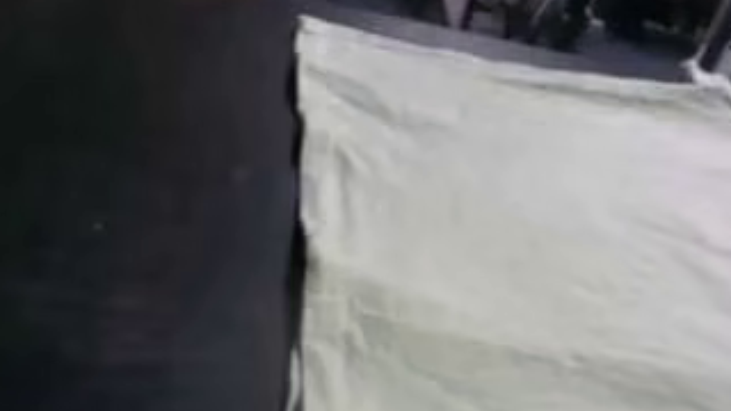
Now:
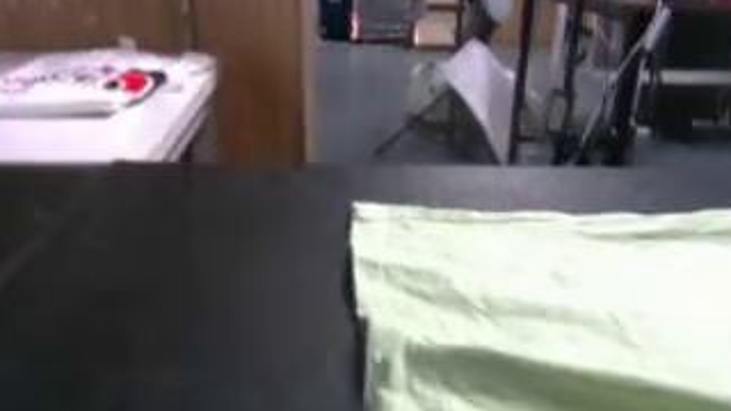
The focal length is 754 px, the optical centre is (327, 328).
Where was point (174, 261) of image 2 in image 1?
[109, 55]
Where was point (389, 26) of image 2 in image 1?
out of view
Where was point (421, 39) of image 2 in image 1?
out of view
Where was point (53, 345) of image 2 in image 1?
out of view
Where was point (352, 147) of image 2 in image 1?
out of view
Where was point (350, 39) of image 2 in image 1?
out of view
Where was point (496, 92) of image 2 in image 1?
out of view
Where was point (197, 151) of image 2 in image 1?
out of view
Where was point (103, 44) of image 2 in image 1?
out of view
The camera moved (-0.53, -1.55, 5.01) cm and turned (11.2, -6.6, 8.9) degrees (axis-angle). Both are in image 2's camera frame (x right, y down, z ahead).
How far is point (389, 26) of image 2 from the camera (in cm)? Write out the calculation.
Match in image 1: out of view, so can't triangulate
Depth ≈ 615.1 cm
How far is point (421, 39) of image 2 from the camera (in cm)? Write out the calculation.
Match in image 1: out of view, so can't triangulate
Depth ≈ 606.5 cm
